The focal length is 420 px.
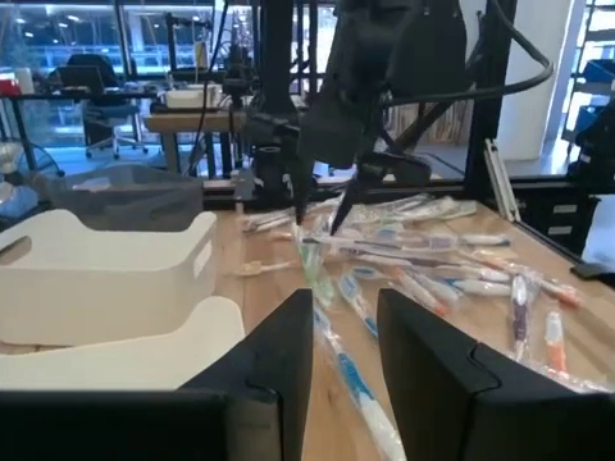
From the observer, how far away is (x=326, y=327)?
1.263ft

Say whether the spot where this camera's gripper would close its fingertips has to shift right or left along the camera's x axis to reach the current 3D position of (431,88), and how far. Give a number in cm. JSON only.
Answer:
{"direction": "right", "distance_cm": 7.9}

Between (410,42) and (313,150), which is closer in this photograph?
(410,42)

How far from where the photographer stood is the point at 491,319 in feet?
1.285

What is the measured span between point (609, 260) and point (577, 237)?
77.48 inches

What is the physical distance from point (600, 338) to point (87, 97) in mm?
4041

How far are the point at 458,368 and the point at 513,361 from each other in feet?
0.034

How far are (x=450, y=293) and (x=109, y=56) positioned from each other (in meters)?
4.099

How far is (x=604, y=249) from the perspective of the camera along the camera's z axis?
246.2cm

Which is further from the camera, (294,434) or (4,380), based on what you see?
(4,380)

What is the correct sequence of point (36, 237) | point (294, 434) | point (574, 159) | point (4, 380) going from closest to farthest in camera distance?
point (294, 434)
point (4, 380)
point (36, 237)
point (574, 159)

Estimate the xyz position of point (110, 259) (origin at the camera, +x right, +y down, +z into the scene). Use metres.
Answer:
(-0.221, 0.032, 0.467)

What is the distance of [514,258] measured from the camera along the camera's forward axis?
516 mm

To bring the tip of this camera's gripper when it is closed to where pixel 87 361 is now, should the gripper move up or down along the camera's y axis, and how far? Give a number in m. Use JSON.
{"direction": "down", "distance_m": 0.066}

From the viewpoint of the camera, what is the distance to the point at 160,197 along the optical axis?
640 mm

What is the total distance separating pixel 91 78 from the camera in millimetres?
3558

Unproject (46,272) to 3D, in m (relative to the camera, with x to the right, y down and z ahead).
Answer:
(-0.204, 0.033, 0.325)

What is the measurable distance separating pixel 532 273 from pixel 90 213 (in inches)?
22.82

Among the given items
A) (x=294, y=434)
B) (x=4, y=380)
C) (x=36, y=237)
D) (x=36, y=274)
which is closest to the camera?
(x=294, y=434)

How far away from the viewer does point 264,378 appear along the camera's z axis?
60 mm

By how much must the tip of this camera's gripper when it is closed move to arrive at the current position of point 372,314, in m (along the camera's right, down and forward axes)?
(0.050, 0.060, 0.288)

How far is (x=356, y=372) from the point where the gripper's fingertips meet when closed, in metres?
0.237

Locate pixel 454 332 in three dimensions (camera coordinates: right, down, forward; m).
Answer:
(0.028, 0.020, 0.079)

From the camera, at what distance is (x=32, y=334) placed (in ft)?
1.171

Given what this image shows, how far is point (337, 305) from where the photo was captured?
42.1 cm

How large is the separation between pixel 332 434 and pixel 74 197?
1.713 feet

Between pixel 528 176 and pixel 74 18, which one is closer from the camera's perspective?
pixel 528 176
